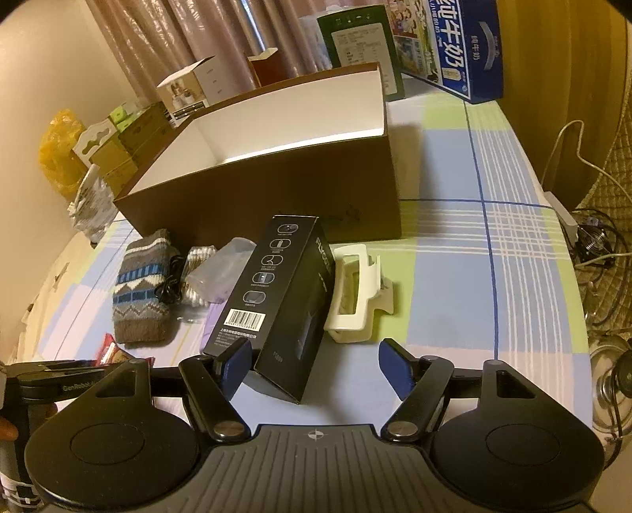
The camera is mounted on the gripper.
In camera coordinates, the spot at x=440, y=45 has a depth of 39.0 cm.
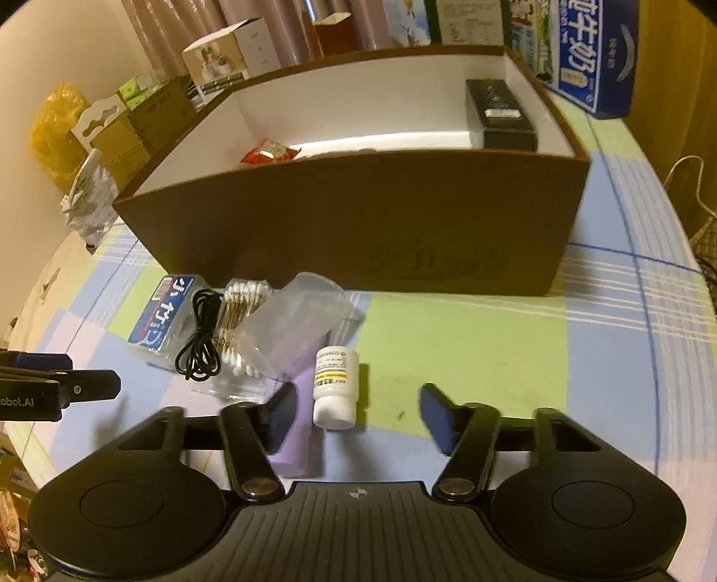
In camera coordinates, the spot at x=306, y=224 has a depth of 20.4 cm.
